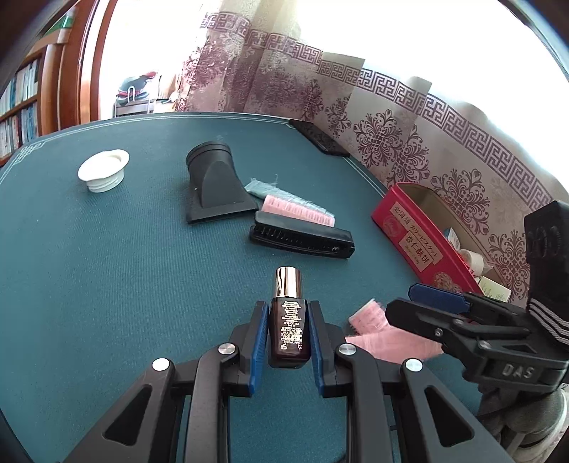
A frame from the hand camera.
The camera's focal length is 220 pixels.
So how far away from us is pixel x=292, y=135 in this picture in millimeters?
421 millimetres
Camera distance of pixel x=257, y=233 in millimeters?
188 millimetres
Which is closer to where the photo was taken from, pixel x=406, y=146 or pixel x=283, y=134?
pixel x=406, y=146
